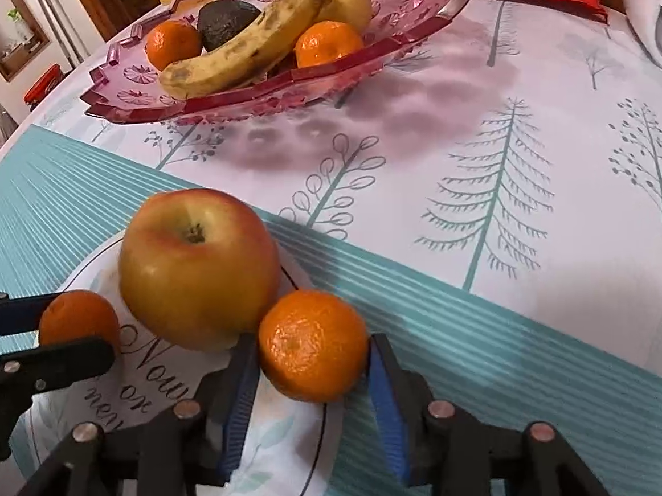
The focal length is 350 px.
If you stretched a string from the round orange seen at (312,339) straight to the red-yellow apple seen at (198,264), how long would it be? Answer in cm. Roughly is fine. I get 4 centimeters.
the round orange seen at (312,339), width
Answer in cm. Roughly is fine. Probably around 4 centimeters.
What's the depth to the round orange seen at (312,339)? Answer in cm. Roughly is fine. The depth is 11 centimeters.
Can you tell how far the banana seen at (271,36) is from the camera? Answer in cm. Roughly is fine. 17 centimeters or so.
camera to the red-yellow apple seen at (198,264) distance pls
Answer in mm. 107 millimeters, roughly.
